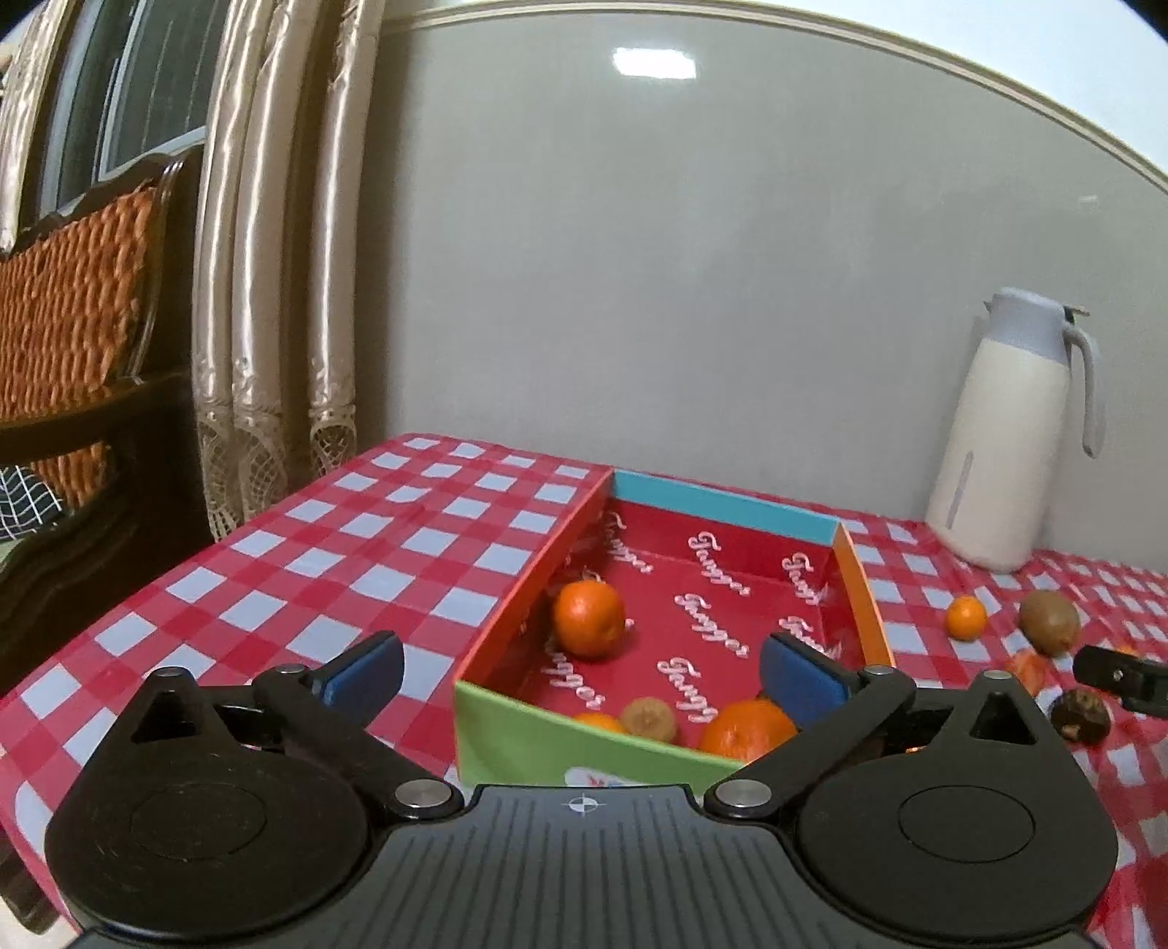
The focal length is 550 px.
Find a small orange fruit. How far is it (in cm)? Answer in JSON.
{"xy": [585, 611], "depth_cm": 25.2}
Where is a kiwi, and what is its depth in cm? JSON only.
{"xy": [647, 716], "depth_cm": 20.5}
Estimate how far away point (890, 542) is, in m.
0.445
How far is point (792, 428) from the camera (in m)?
0.539
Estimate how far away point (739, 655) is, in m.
0.281
